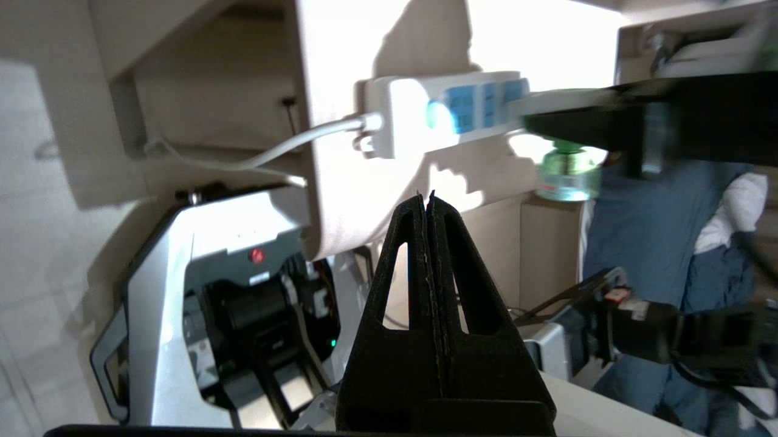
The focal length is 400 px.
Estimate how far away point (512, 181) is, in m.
0.424
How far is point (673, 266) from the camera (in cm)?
160.7
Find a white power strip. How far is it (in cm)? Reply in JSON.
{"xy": [444, 111], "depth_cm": 28.8}
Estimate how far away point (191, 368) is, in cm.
74.6
